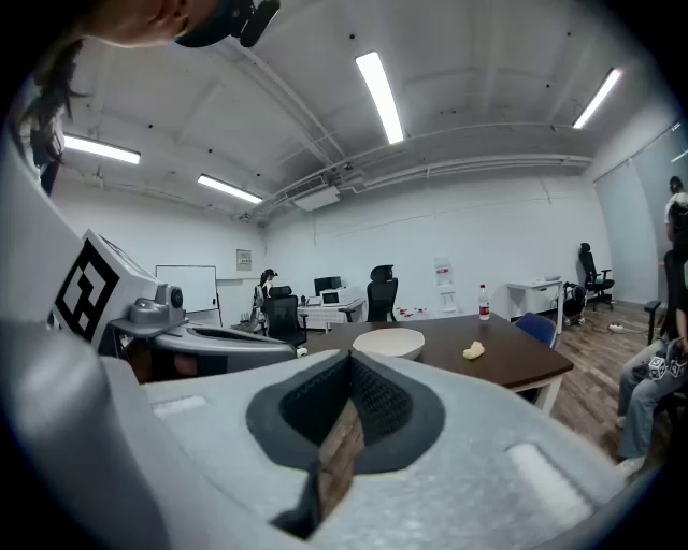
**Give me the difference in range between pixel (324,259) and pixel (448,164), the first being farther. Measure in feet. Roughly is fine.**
5 feet.

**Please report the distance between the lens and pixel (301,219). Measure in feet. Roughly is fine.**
14 feet.

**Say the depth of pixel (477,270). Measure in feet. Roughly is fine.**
8 feet.

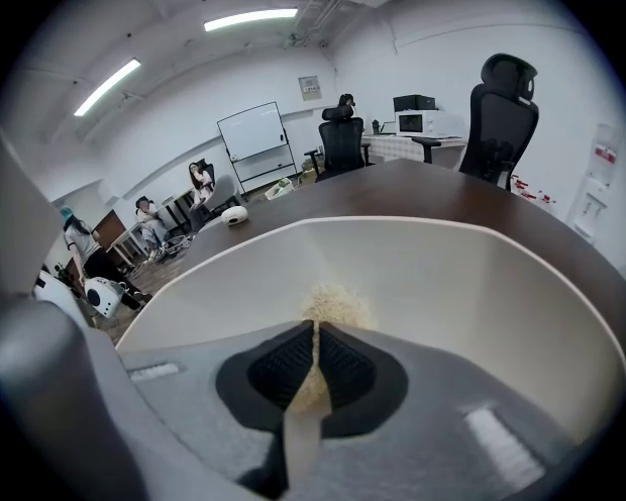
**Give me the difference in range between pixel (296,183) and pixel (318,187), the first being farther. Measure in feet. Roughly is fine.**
9 feet.

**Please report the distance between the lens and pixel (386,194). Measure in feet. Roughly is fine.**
1 foot.

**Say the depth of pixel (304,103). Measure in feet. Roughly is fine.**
9 feet.

